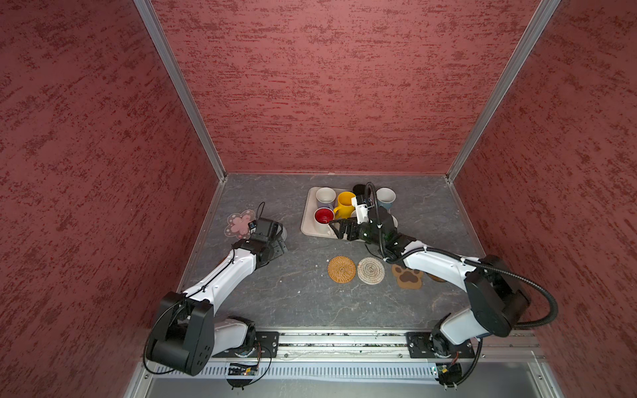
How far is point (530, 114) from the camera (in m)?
0.79
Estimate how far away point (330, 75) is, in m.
0.87
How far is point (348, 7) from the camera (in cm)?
71.4
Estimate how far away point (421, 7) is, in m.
0.72
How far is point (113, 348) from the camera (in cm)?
64.8
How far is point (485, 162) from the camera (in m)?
1.02
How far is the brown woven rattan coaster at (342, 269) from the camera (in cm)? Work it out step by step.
Physical size ≈ 10.2 cm
Opposite edges: (332, 259), (351, 279)
Size in the image = √((351 - 332)² + (279 - 259)²) = 28 px
Focal length ≈ 240 px
Distance = focal length × physical size / size in the image = 240 × 10.2 / 28 = 87.4 cm
